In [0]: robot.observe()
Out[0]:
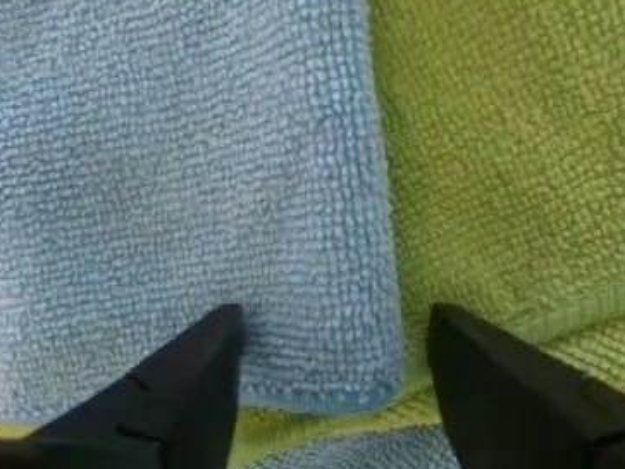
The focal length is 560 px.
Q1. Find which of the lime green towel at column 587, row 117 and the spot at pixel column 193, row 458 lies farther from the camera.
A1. The lime green towel at column 587, row 117 is more distant.

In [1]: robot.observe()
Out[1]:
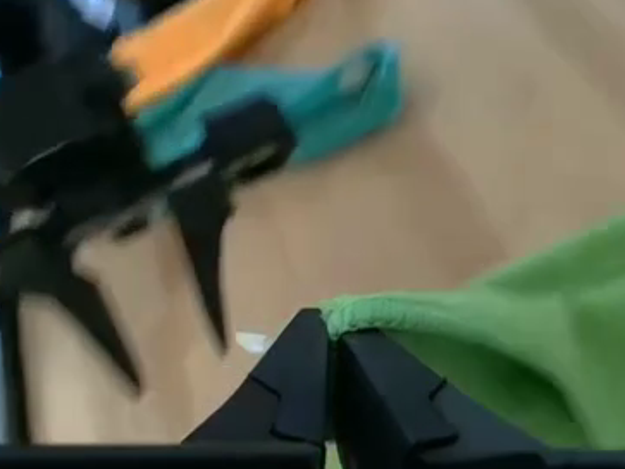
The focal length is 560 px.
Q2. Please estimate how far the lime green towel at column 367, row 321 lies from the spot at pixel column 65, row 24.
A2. Around 251 millimetres.

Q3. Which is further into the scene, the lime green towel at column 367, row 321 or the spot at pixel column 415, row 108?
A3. the spot at pixel column 415, row 108

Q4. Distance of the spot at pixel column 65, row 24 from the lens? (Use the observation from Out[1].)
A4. Roughly 272 millimetres.

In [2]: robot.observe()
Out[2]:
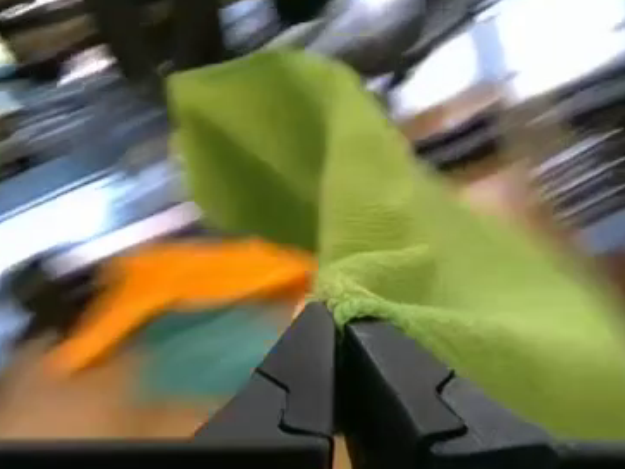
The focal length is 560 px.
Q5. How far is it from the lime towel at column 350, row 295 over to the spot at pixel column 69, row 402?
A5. ~623 millimetres

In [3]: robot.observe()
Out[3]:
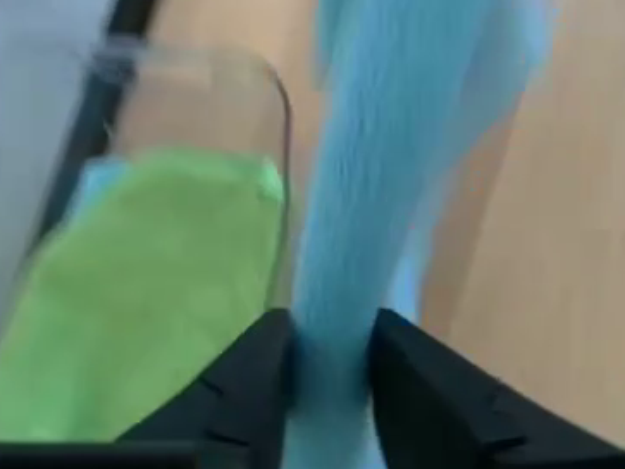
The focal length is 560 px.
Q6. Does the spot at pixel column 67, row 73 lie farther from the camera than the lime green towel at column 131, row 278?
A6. yes

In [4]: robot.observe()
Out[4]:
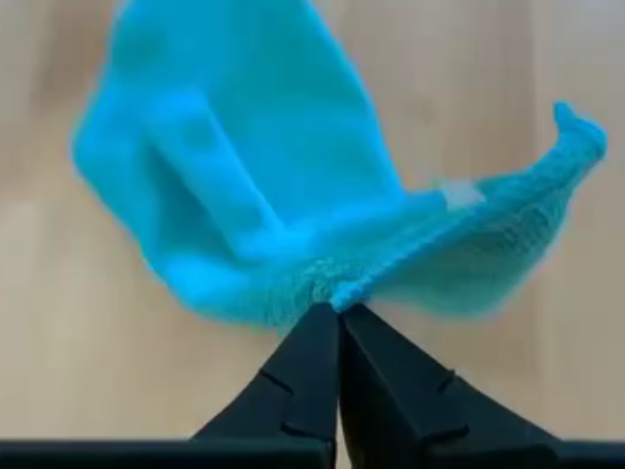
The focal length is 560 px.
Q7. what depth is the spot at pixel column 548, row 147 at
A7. That's 266 millimetres.

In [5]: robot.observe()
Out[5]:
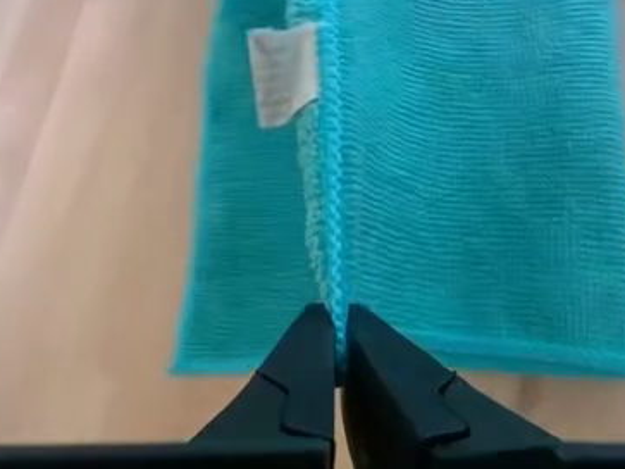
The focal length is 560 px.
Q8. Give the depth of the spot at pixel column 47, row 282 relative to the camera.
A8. Close to 240 millimetres.

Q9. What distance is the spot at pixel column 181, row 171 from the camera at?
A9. 228 millimetres, roughly.

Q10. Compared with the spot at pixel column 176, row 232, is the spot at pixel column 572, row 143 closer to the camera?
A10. yes

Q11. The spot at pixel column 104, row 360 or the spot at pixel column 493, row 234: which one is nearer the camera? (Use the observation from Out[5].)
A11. The spot at pixel column 493, row 234, by the look of it.

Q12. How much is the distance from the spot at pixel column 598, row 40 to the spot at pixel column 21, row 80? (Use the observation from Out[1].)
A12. Around 326 millimetres.

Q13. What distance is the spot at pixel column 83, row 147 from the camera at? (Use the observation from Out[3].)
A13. It's 351 millimetres away.

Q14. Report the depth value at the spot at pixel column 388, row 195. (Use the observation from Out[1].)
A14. About 408 millimetres from the camera.

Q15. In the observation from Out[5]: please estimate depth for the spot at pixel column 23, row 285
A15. Looks like 246 millimetres.

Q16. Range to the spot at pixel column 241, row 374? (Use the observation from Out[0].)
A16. It's roughly 108 millimetres from the lens.

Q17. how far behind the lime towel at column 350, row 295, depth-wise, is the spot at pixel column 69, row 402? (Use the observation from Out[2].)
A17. Just about 519 millimetres.

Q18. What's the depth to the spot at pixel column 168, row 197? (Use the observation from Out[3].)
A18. Its depth is about 300 millimetres.

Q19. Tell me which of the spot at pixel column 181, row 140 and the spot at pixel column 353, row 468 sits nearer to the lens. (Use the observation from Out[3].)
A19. It's the spot at pixel column 353, row 468.

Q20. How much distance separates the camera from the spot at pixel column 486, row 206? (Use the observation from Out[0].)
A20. The camera is 98 millimetres from the spot at pixel column 486, row 206.

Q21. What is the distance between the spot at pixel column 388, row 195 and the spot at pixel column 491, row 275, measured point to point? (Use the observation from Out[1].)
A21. roughly 99 millimetres

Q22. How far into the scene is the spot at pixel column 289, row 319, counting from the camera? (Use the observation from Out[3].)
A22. It's 97 millimetres away.

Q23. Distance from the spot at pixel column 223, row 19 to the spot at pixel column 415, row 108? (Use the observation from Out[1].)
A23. I get 231 millimetres.

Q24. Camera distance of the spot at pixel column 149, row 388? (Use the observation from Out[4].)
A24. Around 257 millimetres.

